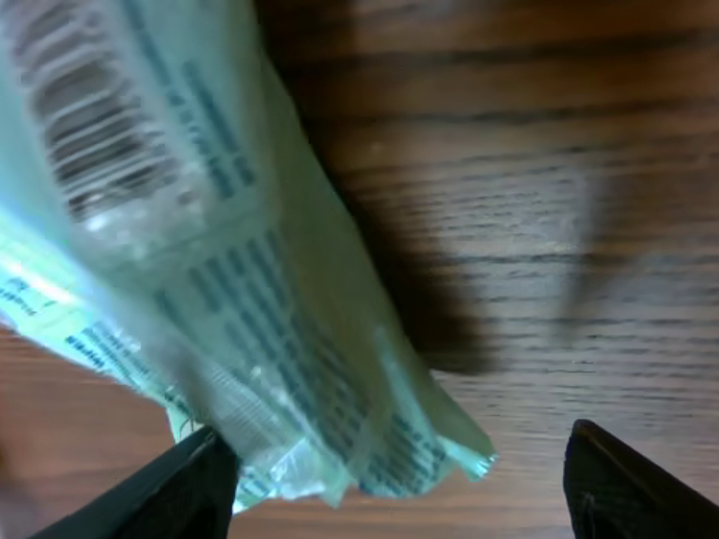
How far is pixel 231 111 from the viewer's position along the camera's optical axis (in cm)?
6.8

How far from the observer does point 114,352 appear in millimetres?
80

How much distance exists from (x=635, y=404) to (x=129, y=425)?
16.5 cm

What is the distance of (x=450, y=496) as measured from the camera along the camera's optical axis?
155 mm

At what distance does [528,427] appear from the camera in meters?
0.124

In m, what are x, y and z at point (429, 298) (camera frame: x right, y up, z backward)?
(0.016, -0.006, -0.106)

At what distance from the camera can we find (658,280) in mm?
88

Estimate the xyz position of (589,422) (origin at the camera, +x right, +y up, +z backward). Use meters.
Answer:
(0.042, -0.028, -0.085)

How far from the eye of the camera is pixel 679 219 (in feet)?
0.262

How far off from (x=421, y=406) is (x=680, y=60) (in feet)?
0.249

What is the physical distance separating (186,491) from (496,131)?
2.99 inches

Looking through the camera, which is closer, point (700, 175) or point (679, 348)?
point (700, 175)

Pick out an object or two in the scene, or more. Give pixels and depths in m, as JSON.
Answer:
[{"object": "teal packet", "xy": [195, 270], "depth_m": 0.072}]

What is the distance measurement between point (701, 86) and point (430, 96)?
0.133 ft

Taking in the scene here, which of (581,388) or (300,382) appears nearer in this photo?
(300,382)

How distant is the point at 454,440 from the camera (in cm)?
10.7

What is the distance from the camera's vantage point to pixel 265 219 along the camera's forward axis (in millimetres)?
74
